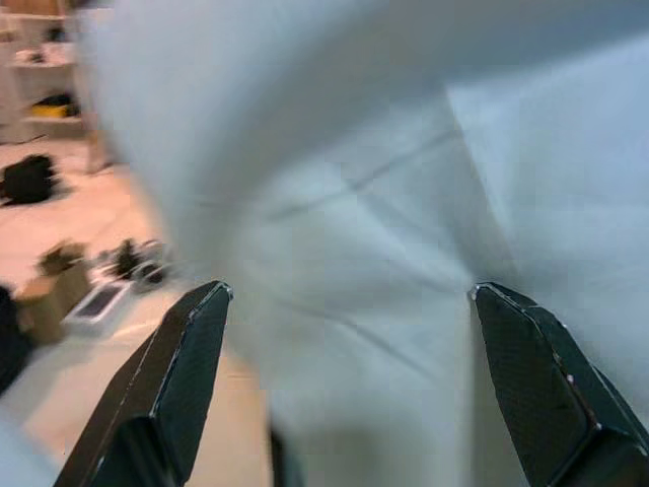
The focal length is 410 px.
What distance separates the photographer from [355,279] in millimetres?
129

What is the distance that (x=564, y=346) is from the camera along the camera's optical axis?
7.7 cm

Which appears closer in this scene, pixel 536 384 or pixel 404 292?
pixel 536 384

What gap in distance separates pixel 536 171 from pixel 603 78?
24 millimetres

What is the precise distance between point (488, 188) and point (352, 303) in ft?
0.183

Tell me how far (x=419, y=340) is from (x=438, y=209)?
0.133ft

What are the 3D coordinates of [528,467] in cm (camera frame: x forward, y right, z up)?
(8.0, 3.9, -4.4)

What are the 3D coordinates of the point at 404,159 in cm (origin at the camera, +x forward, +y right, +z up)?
(11.1, 2.1, 2.2)

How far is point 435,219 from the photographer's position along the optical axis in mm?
112

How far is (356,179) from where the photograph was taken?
0.396 ft

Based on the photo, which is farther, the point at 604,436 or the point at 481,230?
the point at 481,230

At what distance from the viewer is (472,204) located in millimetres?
105

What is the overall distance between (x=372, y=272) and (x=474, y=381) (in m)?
0.042

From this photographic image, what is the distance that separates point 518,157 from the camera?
0.097 metres

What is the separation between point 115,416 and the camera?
0.066 meters

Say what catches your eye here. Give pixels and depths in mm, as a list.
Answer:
- pillow [407, 253]: 117 mm

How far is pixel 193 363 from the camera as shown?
0.081m
